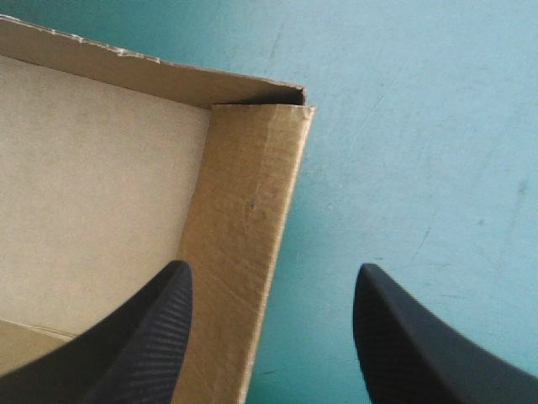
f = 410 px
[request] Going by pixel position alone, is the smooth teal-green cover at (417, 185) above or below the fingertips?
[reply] above
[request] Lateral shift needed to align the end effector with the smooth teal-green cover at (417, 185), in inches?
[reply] 4.0 right
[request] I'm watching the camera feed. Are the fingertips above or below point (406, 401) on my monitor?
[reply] above
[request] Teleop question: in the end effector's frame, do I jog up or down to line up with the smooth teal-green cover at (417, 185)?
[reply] down
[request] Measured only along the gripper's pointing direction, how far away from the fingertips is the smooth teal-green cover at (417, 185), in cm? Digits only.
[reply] 16.4
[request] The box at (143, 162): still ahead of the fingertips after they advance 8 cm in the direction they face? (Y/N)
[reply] Y
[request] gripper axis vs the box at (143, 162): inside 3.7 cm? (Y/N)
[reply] N
